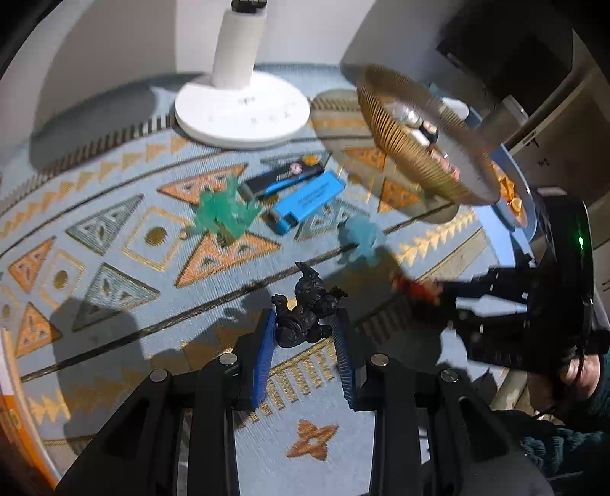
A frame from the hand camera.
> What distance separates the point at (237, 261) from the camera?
17.0 centimeters
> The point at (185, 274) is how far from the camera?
15.4 centimeters
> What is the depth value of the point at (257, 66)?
26.4 centimeters
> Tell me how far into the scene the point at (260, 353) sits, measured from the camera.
8.3 centimeters
